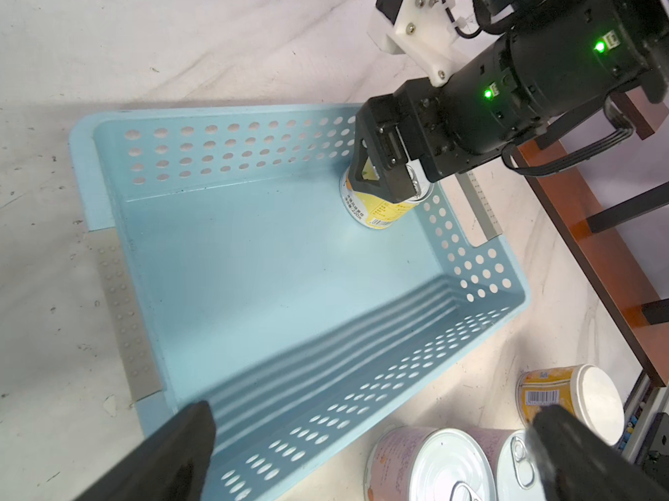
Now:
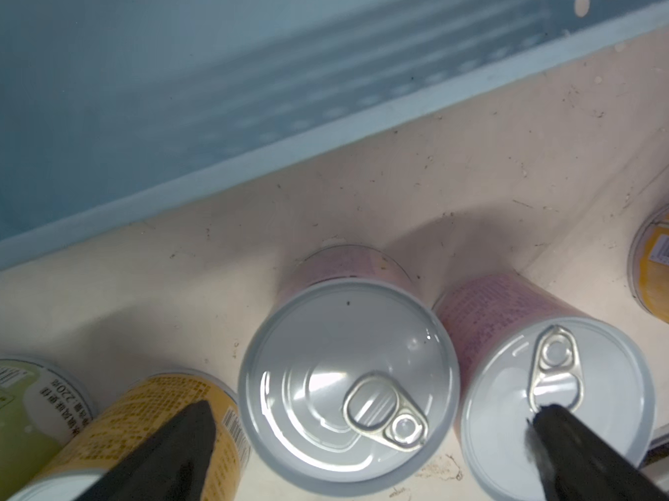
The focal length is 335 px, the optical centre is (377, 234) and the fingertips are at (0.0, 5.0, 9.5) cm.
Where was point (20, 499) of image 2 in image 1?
out of view
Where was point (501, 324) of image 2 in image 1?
[493, 444]
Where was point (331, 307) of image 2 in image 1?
[436, 447]
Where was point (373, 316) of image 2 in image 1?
[452, 447]
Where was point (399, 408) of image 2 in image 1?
out of view
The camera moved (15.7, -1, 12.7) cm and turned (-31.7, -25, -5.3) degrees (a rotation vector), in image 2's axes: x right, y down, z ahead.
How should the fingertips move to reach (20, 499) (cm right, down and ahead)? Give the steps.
In image 1: out of view, so can't triangulate
Depth: about 10.9 cm
Right of the camera: about -11.7 cm
Down from the camera: about 8.1 cm
Offset = (right, down, depth) - fingertips = (-11.7, 8.1, 10.9) - (0.0, 5.0, 9.5) = (-11.7, 3.1, 1.4) cm
Between the fingers? no
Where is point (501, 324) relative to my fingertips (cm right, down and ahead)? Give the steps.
In image 1: (493, 444)
Lens distortion: small, but non-square pixels can throw off triangulation
Depth: about 12.7 cm
Right of the camera: about 4.7 cm
Down from the camera: about 3.2 cm
Offset = (right, down, depth) - fingertips = (4.7, 3.2, 12.7) - (0.0, 5.0, 9.5) = (4.7, -1.8, 3.2) cm
Between the fingers? no
